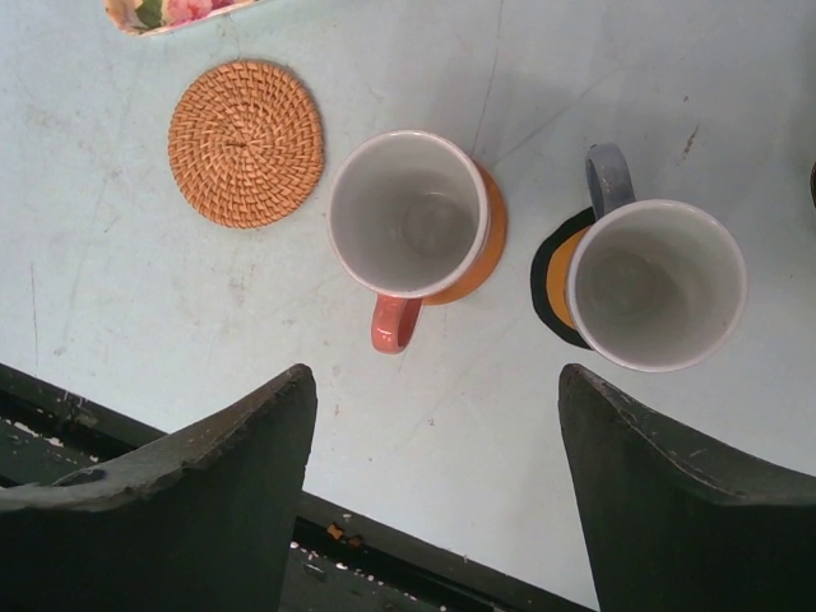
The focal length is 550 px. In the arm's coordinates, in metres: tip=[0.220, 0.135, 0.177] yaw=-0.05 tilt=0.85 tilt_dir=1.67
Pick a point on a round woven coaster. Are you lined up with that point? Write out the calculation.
Round woven coaster: at (246, 130)
Going straight down, the gripper lands at: (487, 323)
Offset right in the image ≈ -0.142 m
Offset up in the image ≈ 0.117 m
Image right, in the arm's axes = (cos(yaw), sin(yaw)) = (cos(-0.05), sin(-0.05)) = (0.999, -0.050)
Image up, in the arm's axes = (-sin(yaw), cos(yaw)) = (0.050, 0.999)
Move = offset right × image right + offset up × image up = -0.142 × (0.999, -0.050) + 0.117 × (0.050, 0.999) = (-0.136, 0.124) m
New position = tip + move = (0.220, 0.135) + (-0.136, 0.124) = (0.084, 0.259) m
Length of the move = √((-0.136)² + 0.124²) = 0.184 m
Lined up (within 0.02 m)? 0.184 ≥ 0.02, so no
